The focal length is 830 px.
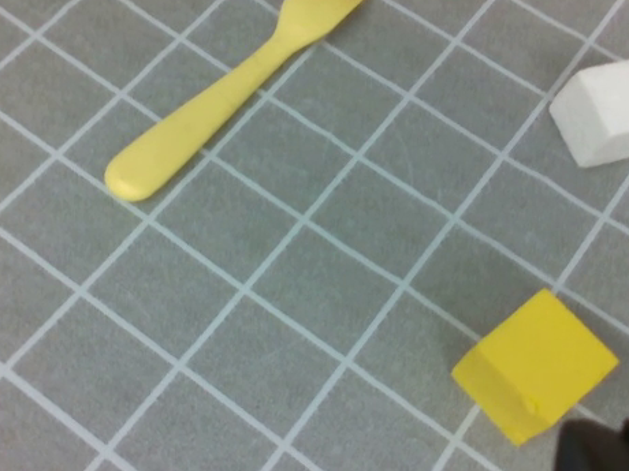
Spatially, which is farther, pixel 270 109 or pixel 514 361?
pixel 270 109

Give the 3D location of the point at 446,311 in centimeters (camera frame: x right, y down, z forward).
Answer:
(5.6, 3.3, 35.3)

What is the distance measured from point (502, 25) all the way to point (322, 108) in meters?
0.109

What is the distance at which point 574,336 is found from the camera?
31.1 cm

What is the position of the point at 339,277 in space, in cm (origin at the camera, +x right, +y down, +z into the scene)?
(1.1, 1.8, 35.5)

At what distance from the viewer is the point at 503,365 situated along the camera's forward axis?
0.994 feet

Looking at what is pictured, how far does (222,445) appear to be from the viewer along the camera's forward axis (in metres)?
0.318

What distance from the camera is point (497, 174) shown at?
1.270 ft

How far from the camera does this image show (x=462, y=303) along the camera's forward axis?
13.99 inches

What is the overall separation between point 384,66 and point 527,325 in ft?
0.520

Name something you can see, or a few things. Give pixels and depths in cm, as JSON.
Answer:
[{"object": "yellow block", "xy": [533, 362], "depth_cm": 30.4}]

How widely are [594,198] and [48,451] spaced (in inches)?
10.25

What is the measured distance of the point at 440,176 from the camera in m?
0.383

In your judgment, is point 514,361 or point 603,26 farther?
point 603,26

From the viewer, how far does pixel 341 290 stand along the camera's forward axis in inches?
13.86

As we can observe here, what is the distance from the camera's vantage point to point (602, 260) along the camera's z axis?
37.3 cm

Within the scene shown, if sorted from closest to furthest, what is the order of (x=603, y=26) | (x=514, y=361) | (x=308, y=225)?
(x=514, y=361) → (x=308, y=225) → (x=603, y=26)

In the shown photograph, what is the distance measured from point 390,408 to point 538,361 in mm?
62
